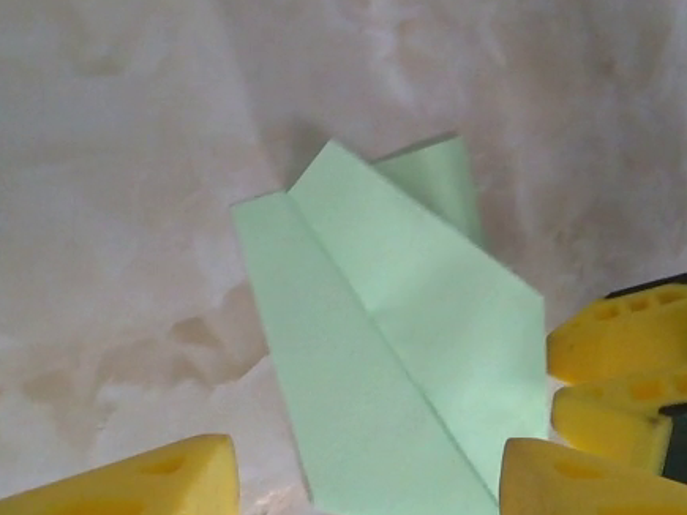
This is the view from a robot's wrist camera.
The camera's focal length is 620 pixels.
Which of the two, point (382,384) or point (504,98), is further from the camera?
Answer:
Point (504,98).
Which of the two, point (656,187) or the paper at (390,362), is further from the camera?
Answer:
Point (656,187).
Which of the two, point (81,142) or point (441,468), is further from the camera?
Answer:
Point (441,468).
